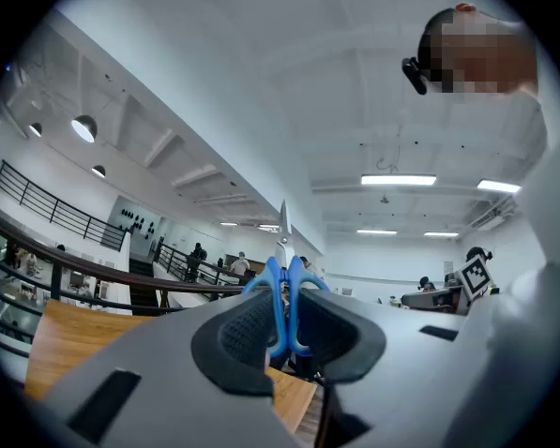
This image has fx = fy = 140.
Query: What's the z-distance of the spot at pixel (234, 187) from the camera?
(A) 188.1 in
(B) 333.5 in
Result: (A) 188.1 in
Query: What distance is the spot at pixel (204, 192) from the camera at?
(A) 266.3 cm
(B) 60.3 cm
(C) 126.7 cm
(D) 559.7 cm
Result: (D) 559.7 cm
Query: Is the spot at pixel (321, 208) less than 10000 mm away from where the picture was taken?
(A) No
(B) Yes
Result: (B) Yes
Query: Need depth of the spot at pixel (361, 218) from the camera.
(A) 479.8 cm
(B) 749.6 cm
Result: (A) 479.8 cm
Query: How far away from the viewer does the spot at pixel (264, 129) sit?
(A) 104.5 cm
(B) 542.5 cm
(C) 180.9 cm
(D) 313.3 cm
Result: (C) 180.9 cm
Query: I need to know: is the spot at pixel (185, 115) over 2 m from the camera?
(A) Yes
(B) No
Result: (B) No
